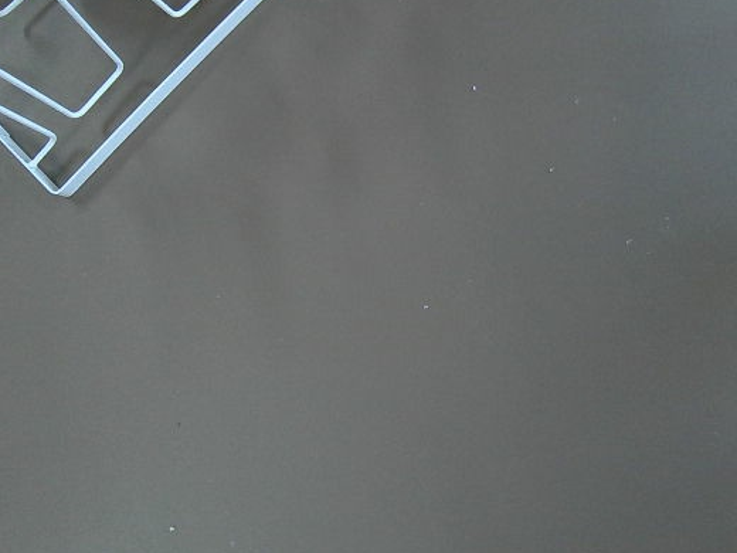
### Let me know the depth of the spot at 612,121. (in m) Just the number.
0.384

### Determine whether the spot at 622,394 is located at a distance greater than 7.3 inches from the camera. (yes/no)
Yes.

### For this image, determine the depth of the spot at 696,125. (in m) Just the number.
0.380

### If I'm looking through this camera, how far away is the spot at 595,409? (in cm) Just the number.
38.3

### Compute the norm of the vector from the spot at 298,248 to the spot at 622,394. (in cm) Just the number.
20.6

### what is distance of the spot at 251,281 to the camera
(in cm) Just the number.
39.6

